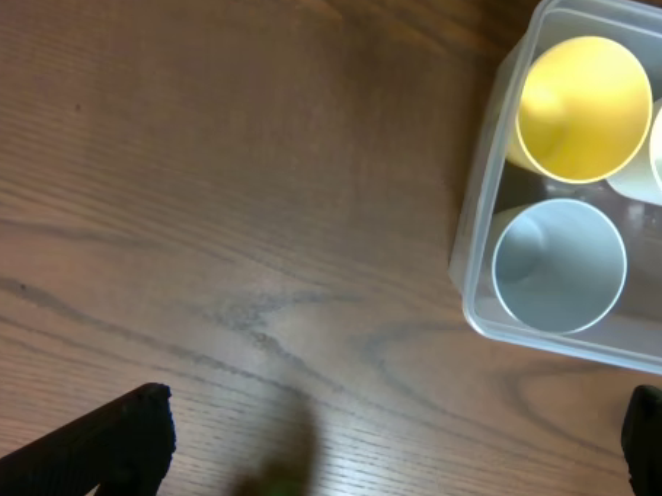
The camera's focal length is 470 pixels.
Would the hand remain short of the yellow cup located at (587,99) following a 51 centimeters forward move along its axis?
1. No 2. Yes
1
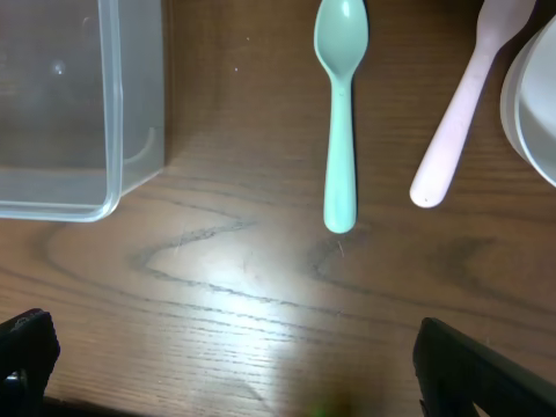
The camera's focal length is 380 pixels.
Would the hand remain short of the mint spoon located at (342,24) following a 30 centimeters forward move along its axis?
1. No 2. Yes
1
